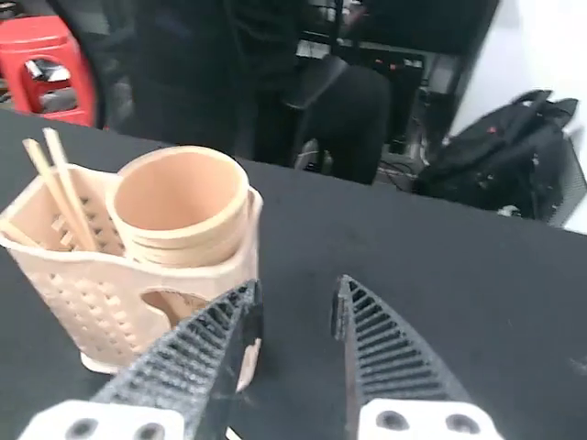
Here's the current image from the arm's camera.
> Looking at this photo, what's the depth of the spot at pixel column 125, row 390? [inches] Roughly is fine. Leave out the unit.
3
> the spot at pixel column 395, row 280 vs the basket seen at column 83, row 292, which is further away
spot at pixel column 395, row 280
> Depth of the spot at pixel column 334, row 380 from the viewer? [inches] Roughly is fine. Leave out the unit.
13
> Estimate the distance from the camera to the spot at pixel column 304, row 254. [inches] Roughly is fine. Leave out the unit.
16
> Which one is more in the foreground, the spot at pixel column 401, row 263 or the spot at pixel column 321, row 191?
spot at pixel column 401, row 263
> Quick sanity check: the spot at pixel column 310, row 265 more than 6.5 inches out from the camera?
yes
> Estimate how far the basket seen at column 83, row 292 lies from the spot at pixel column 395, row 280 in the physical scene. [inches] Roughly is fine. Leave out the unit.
11
